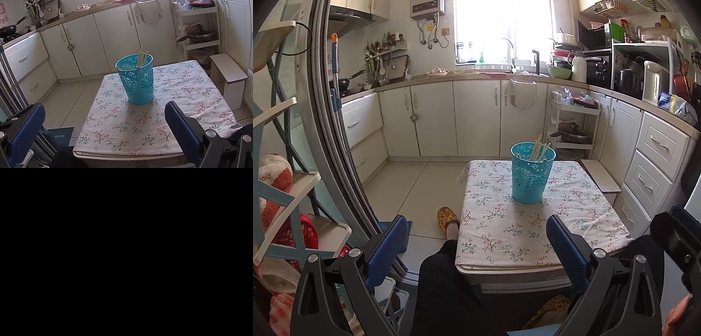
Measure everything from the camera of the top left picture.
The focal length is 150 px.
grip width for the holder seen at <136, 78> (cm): 11
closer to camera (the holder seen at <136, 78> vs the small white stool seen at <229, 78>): holder
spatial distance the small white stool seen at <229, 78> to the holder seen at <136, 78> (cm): 66
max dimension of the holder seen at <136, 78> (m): 0.19
